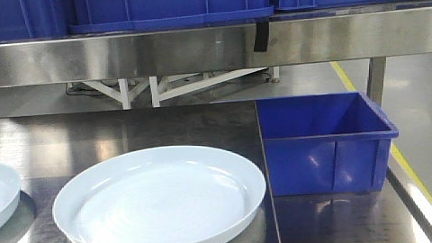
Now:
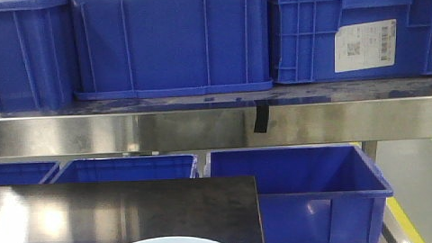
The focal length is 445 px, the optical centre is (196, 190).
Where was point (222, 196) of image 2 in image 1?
[222, 117]
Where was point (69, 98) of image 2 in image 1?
[64, 31]
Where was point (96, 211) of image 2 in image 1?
[95, 135]
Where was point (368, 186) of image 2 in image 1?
[373, 128]
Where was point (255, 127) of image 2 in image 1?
[254, 46]
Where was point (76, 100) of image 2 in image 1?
[70, 32]
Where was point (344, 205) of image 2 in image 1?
[348, 148]
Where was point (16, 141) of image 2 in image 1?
[10, 69]
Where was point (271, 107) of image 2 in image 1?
[271, 23]
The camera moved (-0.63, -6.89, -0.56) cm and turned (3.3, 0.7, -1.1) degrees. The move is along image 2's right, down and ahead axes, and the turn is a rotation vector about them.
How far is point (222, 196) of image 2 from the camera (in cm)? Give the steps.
Same point in image 1: (222, 117)
Lens distortion: small
Without the rotation = (222, 117) rotated by (-3.3, -0.7, 1.1) degrees = (218, 144)
Parallax in y = 144 - 196 = -52 px
Pixels from centre = 144 - 190 = -46 px
Depth = (focal length · move down - pixels from centre · move ahead) / parallax = (445 · (-6.89) - (-46) · (-0.56)) / (-52) = (-3066.05 - 25.76) / (-52) = -3091.81 / (-52) = 59.5 cm
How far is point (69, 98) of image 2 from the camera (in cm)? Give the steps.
Same point in image 1: (64, 31)
Lens distortion: small
Without the rotation = (64, 31) rotated by (-3.3, -0.7, 1.1) degrees = (63, 56)
Parallax in y = 56 - 98 = -42 px
Pixels from centre = 56 - 190 = -134 px
Depth = (focal length · move down - pixels from centre · move ahead) / parallax = (445 · (-6.89) - (-134) · (-0.56)) / (-42) = (-3066.05 - 75.04) / (-42) = -3141.09 / (-42) = 74.8 cm
